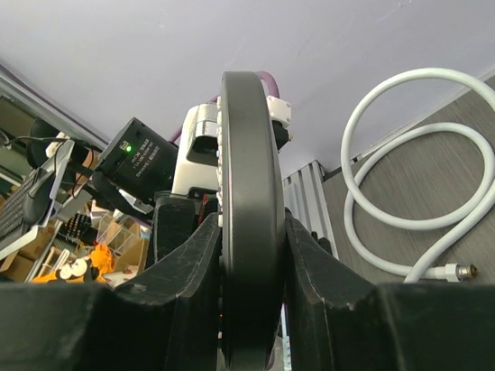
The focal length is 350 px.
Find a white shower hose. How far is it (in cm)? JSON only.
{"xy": [468, 216], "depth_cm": 45.7}
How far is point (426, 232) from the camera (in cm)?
49.8
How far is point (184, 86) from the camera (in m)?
0.656
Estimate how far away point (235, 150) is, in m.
0.107
